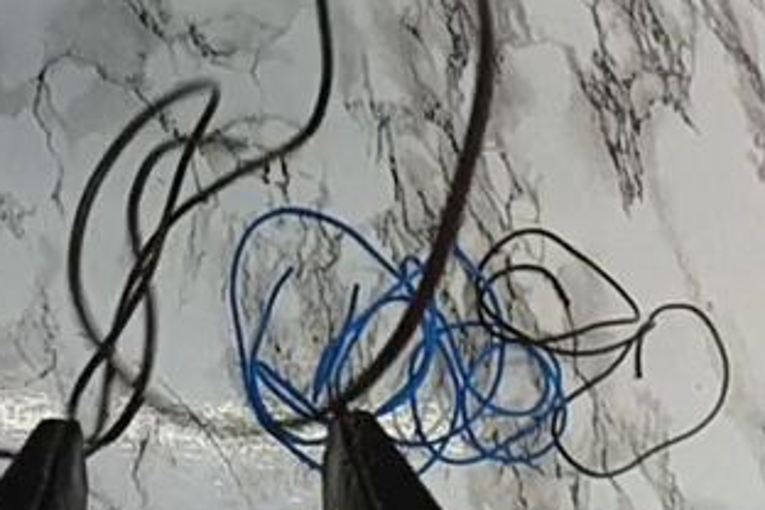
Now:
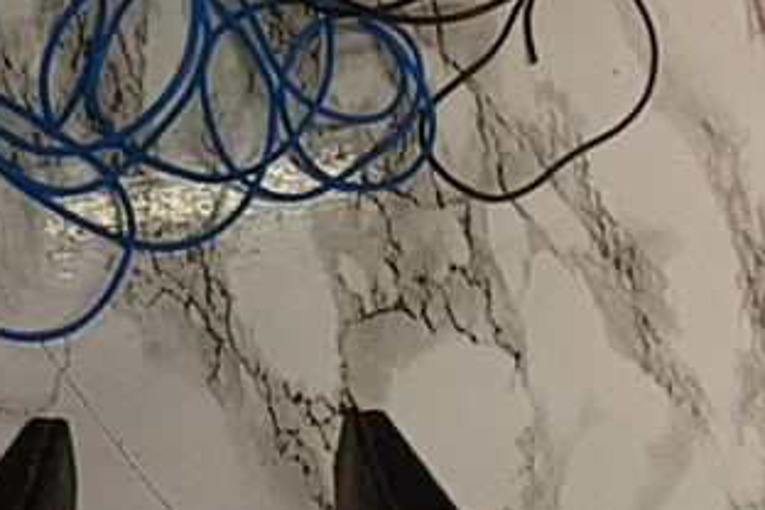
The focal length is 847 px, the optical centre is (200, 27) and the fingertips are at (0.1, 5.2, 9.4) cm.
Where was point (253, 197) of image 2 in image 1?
[435, 461]
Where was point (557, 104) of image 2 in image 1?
[652, 408]
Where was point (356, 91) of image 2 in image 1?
[511, 391]
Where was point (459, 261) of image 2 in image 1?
out of view
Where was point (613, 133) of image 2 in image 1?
[691, 433]
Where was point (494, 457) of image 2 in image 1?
out of view
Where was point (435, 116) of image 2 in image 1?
[565, 414]
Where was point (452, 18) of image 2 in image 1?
[586, 352]
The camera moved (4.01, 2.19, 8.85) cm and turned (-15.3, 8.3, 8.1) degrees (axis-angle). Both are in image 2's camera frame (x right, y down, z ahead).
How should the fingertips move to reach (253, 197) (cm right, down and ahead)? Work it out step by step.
In image 1: (435, 461)
Lens distortion: too large to triangulate
Depth by eye ≈ 20.0 cm
Right of the camera = (x - centre x) · depth / focal length = (253 - 200) · 20.0 / 847 = 1.3 cm
Down from the camera = (y - centre y) · depth / focal length = (197 - 27) · 20.0 / 847 = 4.0 cm
Offset = (right, down, depth) - fingertips = (1.3, 4.0, 20.0) - (0.1, 5.2, 9.4) = (1.2, -1.2, 10.6) cm
Is that point where the fingertips would close? no
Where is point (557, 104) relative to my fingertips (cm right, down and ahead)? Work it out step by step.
In image 1: (652, 408)
Lens distortion: too large to triangulate
Depth by eye ≈ 22.6 cm
Right of the camera ≈ 10.2 cm
Down from the camera ≈ 2.2 cm
Offset = (right, down, depth) - fingertips = (10.2, 2.2, 22.6) - (0.1, 5.2, 9.4) = (10.1, -3.0, 13.2) cm
Is that point where the fingertips would close? no
